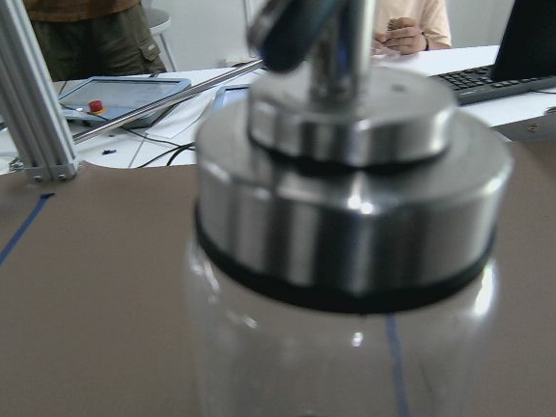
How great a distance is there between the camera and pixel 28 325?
0.393 m

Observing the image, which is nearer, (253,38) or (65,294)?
(253,38)

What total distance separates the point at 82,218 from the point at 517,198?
1.606 feet

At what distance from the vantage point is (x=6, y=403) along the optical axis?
0.332 meters

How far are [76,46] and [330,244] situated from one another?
1481 mm

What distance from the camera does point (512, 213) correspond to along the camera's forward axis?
465 millimetres

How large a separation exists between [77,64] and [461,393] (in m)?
1.578

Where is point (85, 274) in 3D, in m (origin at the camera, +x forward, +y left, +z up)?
(0.442, 0.192, -0.066)

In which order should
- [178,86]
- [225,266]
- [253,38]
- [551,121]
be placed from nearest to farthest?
1. [253,38]
2. [225,266]
3. [551,121]
4. [178,86]

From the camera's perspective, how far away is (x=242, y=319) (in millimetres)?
290

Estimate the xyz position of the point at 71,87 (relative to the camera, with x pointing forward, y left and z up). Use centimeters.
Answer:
(110.5, 51.0, 30.0)

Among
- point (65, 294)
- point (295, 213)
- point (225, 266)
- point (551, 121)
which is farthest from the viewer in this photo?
point (551, 121)

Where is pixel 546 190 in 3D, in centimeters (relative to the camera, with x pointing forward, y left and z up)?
(49.2, -29.5, 2.0)

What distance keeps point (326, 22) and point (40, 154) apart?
17.76 inches

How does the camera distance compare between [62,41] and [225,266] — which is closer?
[225,266]

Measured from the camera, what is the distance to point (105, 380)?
0.342 m

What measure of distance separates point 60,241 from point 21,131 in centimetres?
16.1

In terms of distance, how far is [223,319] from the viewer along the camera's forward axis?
30.0 centimetres

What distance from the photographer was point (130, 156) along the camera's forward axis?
845 mm

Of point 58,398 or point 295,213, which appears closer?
point 295,213

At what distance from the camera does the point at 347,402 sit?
25.5 centimetres

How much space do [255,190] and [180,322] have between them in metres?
0.151

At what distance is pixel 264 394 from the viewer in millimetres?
259
